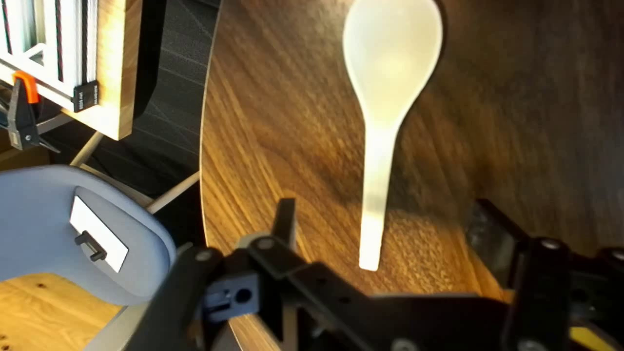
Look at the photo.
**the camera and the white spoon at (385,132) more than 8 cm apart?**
Yes

